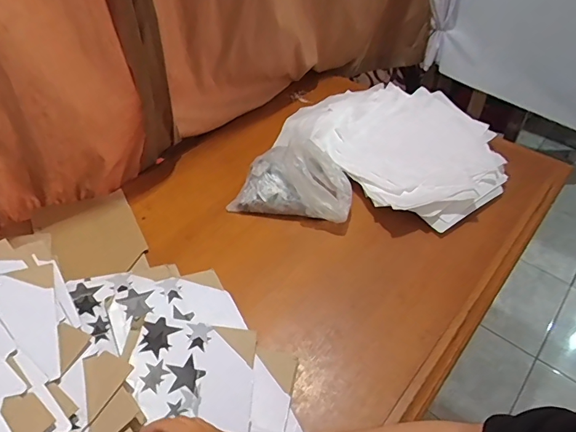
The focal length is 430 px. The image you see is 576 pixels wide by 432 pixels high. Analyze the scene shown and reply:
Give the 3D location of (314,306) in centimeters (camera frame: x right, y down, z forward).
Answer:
(4.9, 16.5, 78.0)

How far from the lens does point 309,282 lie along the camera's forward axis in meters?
0.815

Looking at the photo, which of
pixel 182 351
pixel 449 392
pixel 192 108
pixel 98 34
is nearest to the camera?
pixel 182 351

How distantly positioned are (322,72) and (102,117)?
71.4cm

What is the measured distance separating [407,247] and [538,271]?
46.55 inches

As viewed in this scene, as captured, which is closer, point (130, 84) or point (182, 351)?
point (182, 351)

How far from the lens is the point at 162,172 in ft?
3.455

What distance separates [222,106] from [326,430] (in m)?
0.810

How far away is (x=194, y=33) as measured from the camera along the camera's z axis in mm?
964

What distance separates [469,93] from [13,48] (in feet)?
4.977

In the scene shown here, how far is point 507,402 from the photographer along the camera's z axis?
140.8cm

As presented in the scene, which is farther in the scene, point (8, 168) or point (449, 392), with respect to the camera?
point (449, 392)

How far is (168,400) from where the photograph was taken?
0.609m

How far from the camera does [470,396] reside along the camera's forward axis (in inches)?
56.37

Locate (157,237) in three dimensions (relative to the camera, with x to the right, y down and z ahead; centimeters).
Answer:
(-27.3, 4.4, 90.0)

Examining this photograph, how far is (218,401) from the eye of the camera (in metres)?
0.630

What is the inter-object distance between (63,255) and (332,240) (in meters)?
0.540

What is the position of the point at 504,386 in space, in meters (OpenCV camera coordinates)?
(0.720, 0.567, 1.426)

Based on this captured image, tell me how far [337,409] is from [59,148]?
2.236ft

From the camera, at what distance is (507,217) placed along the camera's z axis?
97.0 cm

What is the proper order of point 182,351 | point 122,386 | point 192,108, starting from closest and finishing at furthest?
point 122,386 < point 182,351 < point 192,108

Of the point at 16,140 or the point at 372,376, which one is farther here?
the point at 16,140

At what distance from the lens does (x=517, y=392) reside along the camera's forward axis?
142.1 cm
